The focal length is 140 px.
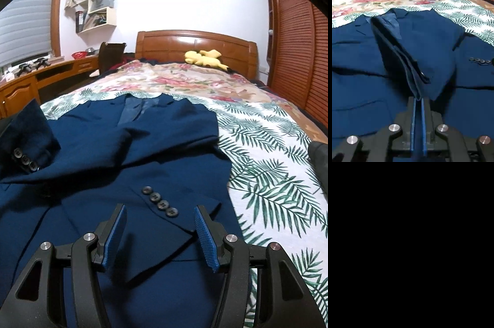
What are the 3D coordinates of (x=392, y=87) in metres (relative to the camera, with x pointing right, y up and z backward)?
(-0.033, -0.011, -0.224)

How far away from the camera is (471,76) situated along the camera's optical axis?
0.813ft

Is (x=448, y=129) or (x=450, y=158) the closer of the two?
(x=450, y=158)

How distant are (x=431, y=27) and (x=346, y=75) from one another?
0.29m

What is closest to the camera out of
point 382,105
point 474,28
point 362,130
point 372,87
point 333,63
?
point 362,130

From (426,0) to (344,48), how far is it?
2.152ft

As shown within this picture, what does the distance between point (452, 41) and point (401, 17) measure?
0.851ft

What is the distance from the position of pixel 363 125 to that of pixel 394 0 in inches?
33.40

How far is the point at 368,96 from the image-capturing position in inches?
8.12

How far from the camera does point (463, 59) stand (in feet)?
0.96

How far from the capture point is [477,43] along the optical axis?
1.133ft

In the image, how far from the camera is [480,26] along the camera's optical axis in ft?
1.55

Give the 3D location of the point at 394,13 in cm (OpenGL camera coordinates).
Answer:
(-7.7, 27.7, -51.0)

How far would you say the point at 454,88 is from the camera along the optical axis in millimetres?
227

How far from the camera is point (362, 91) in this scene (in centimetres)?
21.4

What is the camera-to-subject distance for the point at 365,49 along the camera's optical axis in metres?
0.32

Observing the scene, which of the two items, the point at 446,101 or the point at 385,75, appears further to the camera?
the point at 385,75

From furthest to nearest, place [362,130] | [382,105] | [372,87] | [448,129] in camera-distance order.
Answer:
1. [372,87]
2. [382,105]
3. [362,130]
4. [448,129]

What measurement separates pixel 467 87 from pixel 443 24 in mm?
258

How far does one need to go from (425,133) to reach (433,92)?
104 millimetres

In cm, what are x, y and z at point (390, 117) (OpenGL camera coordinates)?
(-3.1, -5.0, -18.0)

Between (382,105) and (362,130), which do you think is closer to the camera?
(362,130)

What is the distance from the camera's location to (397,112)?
0.611ft
